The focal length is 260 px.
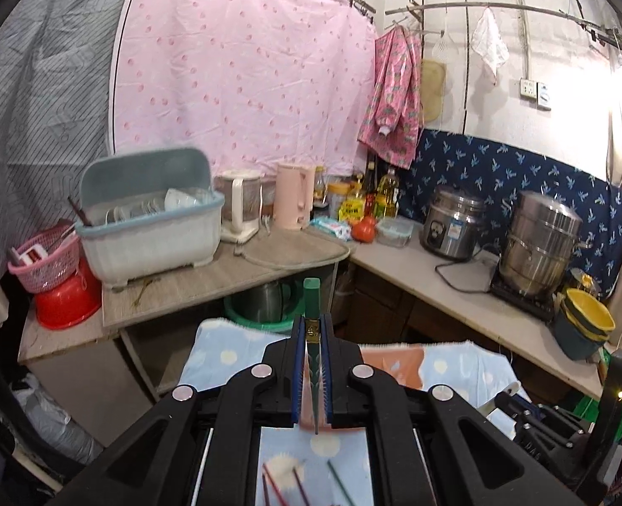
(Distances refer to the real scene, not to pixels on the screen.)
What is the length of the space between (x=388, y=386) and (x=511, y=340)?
2.356 ft

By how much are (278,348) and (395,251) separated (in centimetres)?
92.8

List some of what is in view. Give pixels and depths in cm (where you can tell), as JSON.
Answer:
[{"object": "tomato", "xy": [364, 231], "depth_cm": 99.6}, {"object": "dish-drainer box", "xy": [152, 225], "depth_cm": 51.3}, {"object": "counter", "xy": [244, 271], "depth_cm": 68.3}, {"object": "steel steamer pot", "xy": [538, 250]}, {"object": "green chopstick", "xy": [312, 300]}, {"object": "rice cooker", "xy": [454, 225], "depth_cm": 86.6}]

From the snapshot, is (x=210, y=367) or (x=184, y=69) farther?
(x=184, y=69)

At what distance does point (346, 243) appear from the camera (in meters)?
0.907

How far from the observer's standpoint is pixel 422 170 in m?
1.204

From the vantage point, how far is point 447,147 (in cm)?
104.7

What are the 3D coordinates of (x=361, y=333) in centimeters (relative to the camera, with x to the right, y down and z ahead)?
(23.0, 36.3, 112.1)

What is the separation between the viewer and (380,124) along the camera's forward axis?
1061mm

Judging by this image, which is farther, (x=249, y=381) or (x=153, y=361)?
(x=153, y=361)

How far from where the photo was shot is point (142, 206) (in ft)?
2.102

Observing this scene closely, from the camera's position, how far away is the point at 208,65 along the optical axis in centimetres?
62.3

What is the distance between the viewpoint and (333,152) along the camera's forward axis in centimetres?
120.5

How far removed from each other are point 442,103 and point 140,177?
1.406 meters

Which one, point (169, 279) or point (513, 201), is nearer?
point (169, 279)

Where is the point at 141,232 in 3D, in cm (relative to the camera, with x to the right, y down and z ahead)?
(-38.8, -4.8, 50.0)

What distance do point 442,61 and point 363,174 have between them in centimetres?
82.1

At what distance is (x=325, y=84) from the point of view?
0.981 meters
